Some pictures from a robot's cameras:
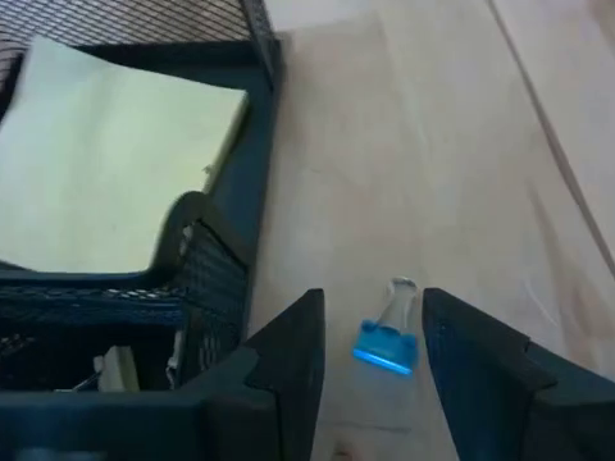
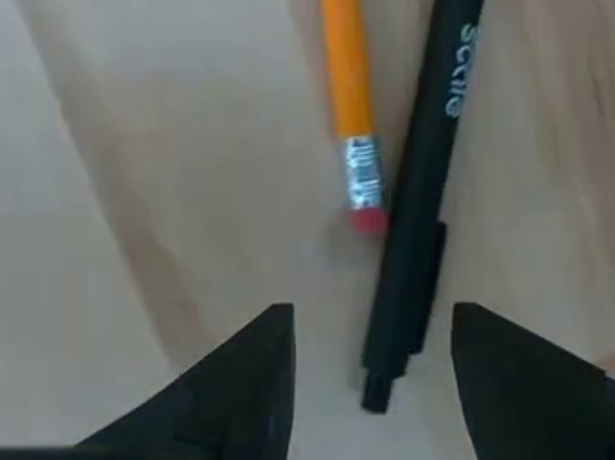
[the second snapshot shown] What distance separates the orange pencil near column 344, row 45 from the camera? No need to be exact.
~112 millimeters

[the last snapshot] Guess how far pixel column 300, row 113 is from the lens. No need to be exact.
~116 millimeters

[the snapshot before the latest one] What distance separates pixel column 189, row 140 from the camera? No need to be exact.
~141 millimeters

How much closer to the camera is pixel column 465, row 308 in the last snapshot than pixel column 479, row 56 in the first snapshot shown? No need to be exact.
40 millimeters

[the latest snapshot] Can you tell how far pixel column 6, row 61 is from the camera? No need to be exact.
~101 millimeters

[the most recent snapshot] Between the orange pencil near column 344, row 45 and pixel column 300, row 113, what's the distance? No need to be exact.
~16 millimeters

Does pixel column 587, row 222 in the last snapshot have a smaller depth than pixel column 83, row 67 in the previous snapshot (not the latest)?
Yes

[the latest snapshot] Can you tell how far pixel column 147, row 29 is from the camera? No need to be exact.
~106 millimeters

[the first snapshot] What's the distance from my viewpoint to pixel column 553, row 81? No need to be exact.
~133 millimeters

